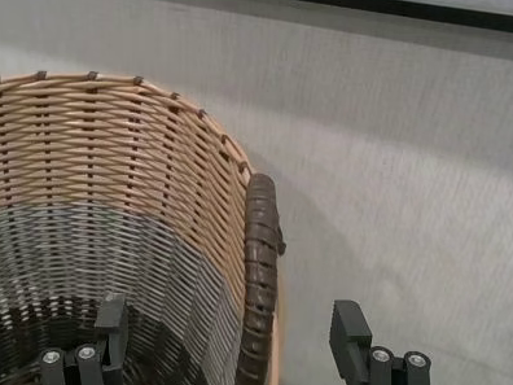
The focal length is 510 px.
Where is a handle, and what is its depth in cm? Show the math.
Pixel: (257, 278)
Opposite edges: (244, 290), (278, 292)
Apparent size = sqrt((278 - 244)**2 + (292 - 290)**2) = 34 px
Physical size ~ 1.2 cm
Distance from the camera = focal length * physical size / apparent size = 510 * 1.2 / 34 = 18.0 cm
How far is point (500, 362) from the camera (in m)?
0.519
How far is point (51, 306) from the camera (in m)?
0.532
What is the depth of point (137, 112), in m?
0.448
